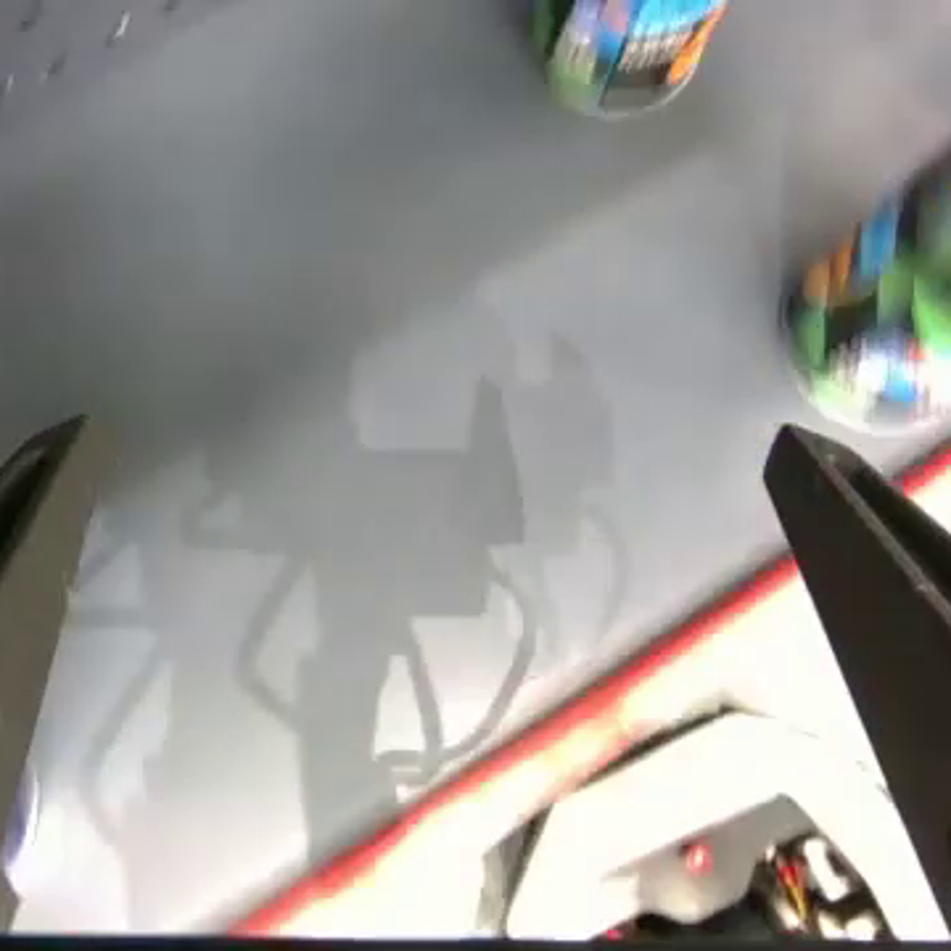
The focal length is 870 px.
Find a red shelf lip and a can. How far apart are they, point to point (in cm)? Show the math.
Red shelf lip: pixel (577, 722), depth ≈ 29.0 cm
Can: pixel (619, 43), depth ≈ 30.4 cm
Gap in the image plane ≈ 23.5 cm
Depth gap = 30.4 − 29.0 = 1.4 cm
Distance = √(gap in the image plane² + depth gap²) = √(23.5² + 1.4²) = 23.5 cm
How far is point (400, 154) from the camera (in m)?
0.34
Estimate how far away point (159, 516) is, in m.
0.31
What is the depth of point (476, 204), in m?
0.33
